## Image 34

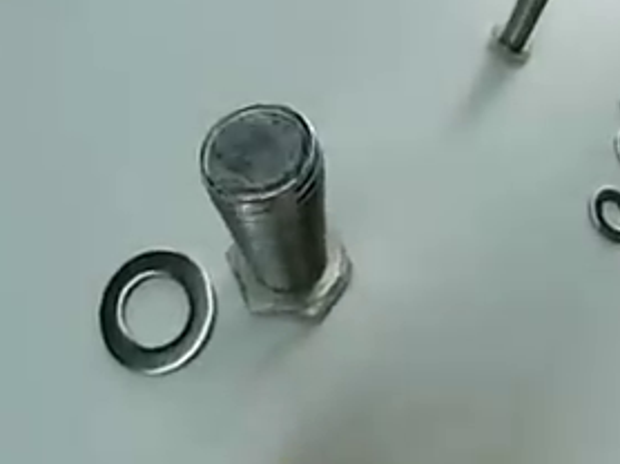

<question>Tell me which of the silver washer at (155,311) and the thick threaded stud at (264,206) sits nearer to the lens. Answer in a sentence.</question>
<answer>Depth-wise, of the silver washer at (155,311) and the thick threaded stud at (264,206), the nearer is the thick threaded stud.</answer>
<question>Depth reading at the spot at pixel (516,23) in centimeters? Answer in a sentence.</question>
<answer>From the viewpoint of this photo, the spot at pixel (516,23) is 14.9 centimeters away.</answer>
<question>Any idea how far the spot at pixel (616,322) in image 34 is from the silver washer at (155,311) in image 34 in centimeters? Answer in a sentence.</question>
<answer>From the spot at pixel (616,322) in image 34 to the silver washer at (155,311) in image 34 it is 14.4 centimeters.</answer>
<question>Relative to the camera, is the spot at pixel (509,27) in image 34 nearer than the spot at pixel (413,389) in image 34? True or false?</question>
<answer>False</answer>
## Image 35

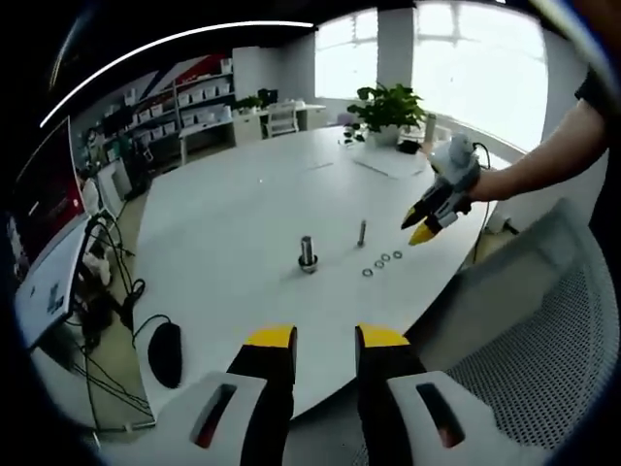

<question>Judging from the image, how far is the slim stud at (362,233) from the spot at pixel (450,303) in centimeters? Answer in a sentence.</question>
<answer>In the real scene, the slim stud at (362,233) and the spot at pixel (450,303) are separated by 21.8 centimeters, point to point.</answer>
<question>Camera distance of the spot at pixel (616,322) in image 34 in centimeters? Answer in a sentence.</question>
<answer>Along the camera's viewing axis, the spot at pixel (616,322) in image 34 is 12.6 centimeters out.</answer>
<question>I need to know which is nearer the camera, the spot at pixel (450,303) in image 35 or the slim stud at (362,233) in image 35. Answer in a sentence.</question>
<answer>Of the spot at pixel (450,303) in image 35 and the slim stud at (362,233) in image 35, the lower depth value goes to the spot at pixel (450,303) in image 35.</answer>
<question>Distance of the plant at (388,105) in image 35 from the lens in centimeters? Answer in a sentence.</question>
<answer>The depth of the plant at (388,105) in image 35 is 85.2 centimeters.</answer>
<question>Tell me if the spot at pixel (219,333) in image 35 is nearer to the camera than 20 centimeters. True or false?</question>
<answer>False</answer>
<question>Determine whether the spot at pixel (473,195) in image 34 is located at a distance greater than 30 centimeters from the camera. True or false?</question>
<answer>False</answer>
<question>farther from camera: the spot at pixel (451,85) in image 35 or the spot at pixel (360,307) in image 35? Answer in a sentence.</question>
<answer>Measured from the camera, the farther of the spot at pixel (451,85) in image 35 and the spot at pixel (360,307) in image 35 is the spot at pixel (451,85) in image 35.</answer>
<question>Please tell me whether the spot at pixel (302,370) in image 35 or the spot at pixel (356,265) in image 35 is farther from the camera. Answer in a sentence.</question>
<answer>Depth comparison of the spot at pixel (302,370) in image 35 and the spot at pixel (356,265) in image 35: the farther is the spot at pixel (356,265) in image 35.</answer>
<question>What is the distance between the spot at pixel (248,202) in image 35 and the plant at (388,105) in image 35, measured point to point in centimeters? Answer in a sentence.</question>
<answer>In the real scene, the spot at pixel (248,202) in image 35 and the plant at (388,105) in image 35 are separated by 84.0 centimeters, point to point.</answer>
